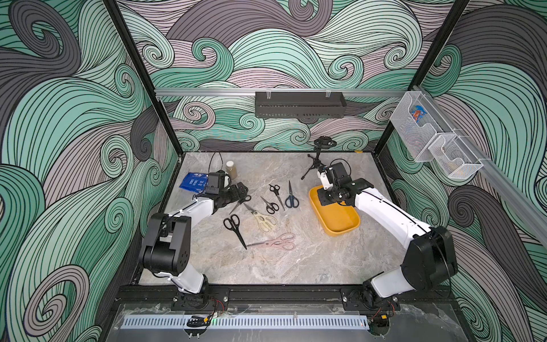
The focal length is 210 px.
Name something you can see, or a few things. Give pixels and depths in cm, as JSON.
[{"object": "cream kitchen scissors", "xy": [264, 222], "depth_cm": 93.8}, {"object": "large black scissors", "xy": [232, 223], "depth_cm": 94.0}, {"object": "pink scissors", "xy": [282, 242], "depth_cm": 88.5}, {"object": "black base rail", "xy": [153, 295], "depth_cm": 76.0}, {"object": "black mini tripod", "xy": [323, 142], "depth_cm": 88.6}, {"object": "small spice bottle", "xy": [232, 170], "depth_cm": 104.8}]
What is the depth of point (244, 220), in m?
0.957
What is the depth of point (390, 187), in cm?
113.5
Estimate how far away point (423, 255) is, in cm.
41.8
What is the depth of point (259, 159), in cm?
121.3
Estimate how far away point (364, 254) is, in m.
0.858
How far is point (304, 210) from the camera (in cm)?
98.9
